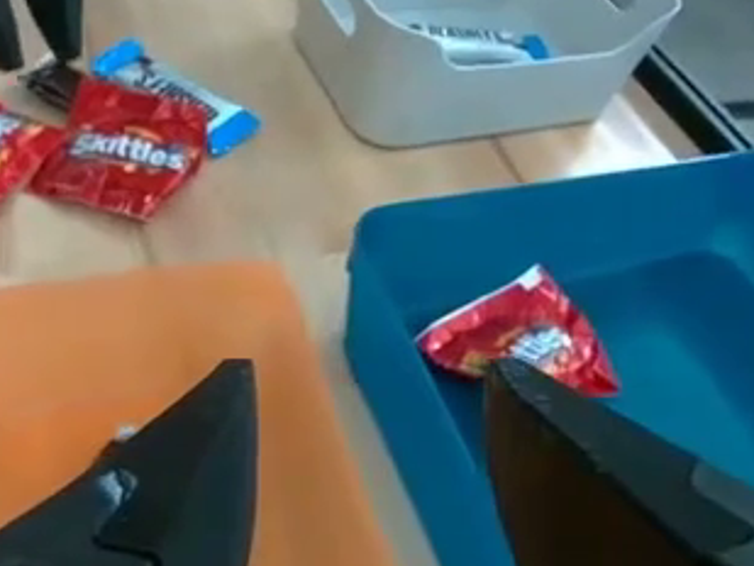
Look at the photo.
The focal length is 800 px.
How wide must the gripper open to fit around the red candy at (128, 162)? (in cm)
6.5 centimetres.
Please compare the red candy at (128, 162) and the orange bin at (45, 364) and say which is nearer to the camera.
The orange bin.
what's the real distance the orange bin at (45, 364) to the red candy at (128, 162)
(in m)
0.126 metres.
